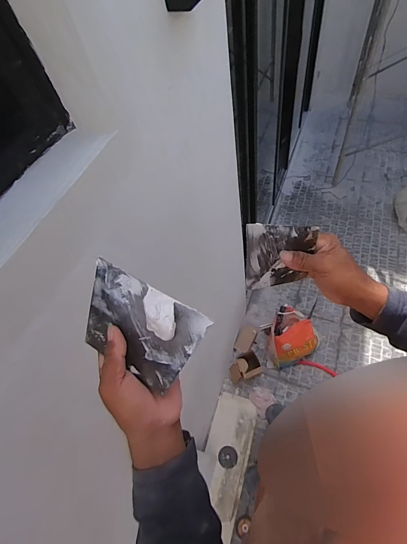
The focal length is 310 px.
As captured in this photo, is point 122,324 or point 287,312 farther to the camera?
point 287,312

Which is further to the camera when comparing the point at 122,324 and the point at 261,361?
the point at 261,361

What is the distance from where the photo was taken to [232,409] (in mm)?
1965

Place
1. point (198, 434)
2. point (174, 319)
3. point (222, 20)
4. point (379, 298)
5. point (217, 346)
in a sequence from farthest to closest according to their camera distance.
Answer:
1. point (217, 346)
2. point (198, 434)
3. point (222, 20)
4. point (379, 298)
5. point (174, 319)

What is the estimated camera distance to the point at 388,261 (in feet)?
8.09

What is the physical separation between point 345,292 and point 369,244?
2525 millimetres

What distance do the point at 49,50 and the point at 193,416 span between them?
1756mm

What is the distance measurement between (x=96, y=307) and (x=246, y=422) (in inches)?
73.05

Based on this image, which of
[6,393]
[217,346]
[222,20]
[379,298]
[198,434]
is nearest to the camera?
[6,393]

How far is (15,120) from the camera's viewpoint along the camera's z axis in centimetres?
44.3

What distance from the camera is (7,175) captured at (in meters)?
0.43

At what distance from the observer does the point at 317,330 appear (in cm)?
213.5

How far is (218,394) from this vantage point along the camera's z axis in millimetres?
1976

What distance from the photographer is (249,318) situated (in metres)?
2.26

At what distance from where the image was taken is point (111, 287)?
340 millimetres

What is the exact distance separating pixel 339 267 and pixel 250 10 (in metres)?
1.17

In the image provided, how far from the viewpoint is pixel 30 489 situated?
0.37 metres

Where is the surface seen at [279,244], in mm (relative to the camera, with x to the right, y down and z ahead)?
(103, -36, 407)

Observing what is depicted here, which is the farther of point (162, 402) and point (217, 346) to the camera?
point (217, 346)

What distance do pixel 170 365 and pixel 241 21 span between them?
1.28 metres

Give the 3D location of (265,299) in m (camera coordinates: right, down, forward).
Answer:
(0.482, 0.208, 2.370)

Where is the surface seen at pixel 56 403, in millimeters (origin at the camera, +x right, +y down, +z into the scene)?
(-199, 177, 428)

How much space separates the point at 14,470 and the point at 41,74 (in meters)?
0.49
